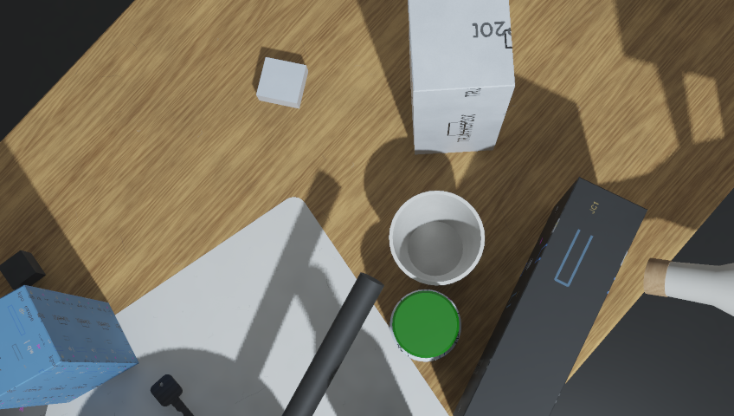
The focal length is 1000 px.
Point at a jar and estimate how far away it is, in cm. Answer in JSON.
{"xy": [425, 325], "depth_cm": 82.9}
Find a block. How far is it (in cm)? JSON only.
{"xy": [282, 82], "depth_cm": 95.3}
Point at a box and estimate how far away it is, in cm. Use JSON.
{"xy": [57, 347], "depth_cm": 74.2}
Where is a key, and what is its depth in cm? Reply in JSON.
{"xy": [170, 394], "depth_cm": 92.7}
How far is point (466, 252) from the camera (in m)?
0.916
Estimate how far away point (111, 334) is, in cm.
89.8
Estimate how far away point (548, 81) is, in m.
0.960
